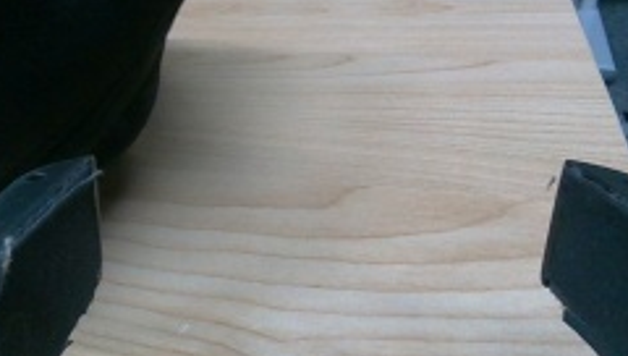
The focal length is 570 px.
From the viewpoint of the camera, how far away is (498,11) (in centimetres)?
31.0

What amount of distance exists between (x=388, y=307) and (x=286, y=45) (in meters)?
0.175

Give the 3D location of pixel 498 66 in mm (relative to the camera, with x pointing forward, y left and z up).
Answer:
(265, -83, 51)

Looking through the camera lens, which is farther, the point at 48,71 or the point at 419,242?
the point at 419,242

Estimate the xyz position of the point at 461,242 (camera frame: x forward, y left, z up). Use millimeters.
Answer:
(180, -45, -20)

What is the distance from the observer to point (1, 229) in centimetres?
6.9

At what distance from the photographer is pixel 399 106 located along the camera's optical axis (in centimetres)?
24.4

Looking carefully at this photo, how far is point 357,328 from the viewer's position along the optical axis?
15.8cm

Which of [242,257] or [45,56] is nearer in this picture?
[45,56]

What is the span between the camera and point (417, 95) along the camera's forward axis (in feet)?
0.818

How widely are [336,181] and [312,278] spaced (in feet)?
0.151

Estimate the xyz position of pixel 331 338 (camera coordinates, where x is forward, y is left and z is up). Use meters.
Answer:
(0.155, -0.004, -0.043)

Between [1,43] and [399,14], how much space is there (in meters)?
0.232

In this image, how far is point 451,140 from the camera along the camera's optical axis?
223mm

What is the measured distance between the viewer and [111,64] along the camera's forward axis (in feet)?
0.500

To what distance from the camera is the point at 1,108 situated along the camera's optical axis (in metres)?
0.137

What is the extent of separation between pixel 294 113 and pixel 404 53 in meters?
0.071

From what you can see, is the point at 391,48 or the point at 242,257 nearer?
the point at 242,257

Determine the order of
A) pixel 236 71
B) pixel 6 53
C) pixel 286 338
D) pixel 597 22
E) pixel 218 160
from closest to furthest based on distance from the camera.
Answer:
pixel 6 53
pixel 286 338
pixel 218 160
pixel 236 71
pixel 597 22

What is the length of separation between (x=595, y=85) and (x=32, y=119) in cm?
21.9

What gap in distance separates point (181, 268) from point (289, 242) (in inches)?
1.38

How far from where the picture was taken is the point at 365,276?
6.76 inches

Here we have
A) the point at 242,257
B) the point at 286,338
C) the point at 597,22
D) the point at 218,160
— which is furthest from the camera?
the point at 597,22
